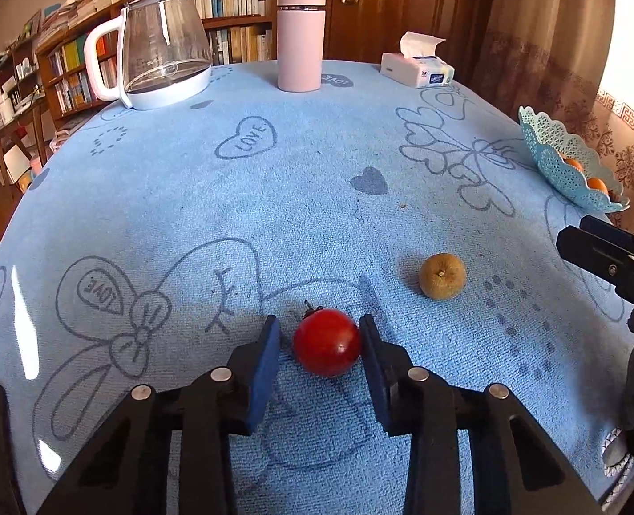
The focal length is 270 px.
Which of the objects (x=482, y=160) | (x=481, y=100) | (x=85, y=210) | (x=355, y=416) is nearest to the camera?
(x=355, y=416)

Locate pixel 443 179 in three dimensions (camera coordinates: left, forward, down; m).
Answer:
(-0.113, 0.219, -0.069)

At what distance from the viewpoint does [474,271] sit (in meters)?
0.159

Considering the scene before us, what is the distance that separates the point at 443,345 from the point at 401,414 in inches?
2.83

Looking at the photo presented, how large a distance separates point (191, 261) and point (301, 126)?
0.603 feet

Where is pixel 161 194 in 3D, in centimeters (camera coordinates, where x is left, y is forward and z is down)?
(12.2, 18.6, -4.9)

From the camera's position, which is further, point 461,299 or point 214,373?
point 461,299

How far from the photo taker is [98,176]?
0.194 meters

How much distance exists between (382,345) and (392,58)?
0.502 metres

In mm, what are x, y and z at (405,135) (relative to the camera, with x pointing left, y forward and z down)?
(-96, 265, -133)

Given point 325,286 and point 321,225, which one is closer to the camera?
point 325,286

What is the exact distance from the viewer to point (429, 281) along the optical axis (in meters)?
0.137

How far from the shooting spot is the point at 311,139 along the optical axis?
0.797 feet

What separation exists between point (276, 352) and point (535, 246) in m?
0.219

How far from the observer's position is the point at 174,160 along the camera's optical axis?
8.39 inches

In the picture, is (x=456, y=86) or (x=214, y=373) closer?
(x=214, y=373)

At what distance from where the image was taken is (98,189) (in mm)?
184

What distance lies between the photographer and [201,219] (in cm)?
17.3

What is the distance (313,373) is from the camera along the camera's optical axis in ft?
0.356

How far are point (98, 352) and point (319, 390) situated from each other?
11.9 cm

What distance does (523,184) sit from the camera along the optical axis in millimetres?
234

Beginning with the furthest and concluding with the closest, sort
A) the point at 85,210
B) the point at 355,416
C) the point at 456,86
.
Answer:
the point at 456,86
the point at 85,210
the point at 355,416

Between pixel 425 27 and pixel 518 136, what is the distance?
946mm
